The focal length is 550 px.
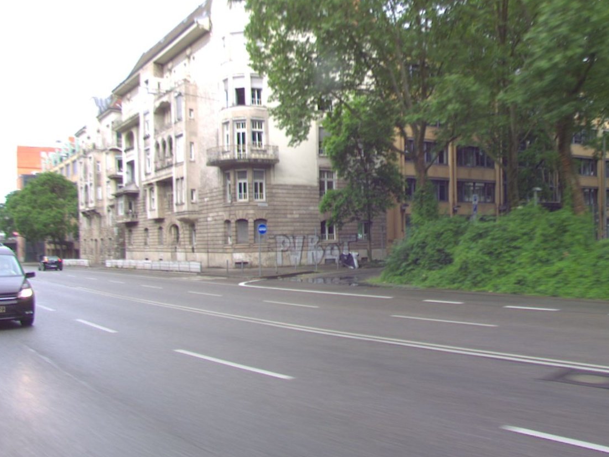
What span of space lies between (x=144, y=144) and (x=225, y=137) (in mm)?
14801

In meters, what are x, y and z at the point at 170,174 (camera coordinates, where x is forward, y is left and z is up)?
(48.59, 11.25, 4.45)

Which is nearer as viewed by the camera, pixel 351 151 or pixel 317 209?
pixel 351 151

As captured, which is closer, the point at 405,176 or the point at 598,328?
the point at 598,328

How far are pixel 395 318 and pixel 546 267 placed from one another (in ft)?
29.0

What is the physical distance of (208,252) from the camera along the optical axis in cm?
4445

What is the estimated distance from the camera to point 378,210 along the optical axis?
45.5 m

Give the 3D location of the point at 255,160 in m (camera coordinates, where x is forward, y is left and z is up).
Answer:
(40.92, 3.47, 4.76)

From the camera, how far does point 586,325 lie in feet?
35.8

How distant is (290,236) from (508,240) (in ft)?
75.1

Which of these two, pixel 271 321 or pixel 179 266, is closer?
pixel 271 321

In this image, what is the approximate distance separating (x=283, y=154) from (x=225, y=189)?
4996 millimetres

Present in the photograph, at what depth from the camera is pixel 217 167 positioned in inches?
1612

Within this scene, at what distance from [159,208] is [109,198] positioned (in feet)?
65.9

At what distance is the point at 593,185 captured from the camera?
192ft

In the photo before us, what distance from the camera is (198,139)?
46137 mm

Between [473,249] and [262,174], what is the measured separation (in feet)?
74.4

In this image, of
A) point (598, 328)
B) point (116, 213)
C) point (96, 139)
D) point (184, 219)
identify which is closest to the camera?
point (598, 328)

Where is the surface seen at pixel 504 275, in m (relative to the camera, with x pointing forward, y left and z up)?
(20.69, -7.76, -1.78)

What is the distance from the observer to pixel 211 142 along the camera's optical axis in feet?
144

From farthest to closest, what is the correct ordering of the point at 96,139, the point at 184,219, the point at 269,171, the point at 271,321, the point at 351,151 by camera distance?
the point at 96,139 > the point at 184,219 > the point at 269,171 > the point at 351,151 > the point at 271,321

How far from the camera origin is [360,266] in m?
40.7

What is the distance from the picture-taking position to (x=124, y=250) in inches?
2667
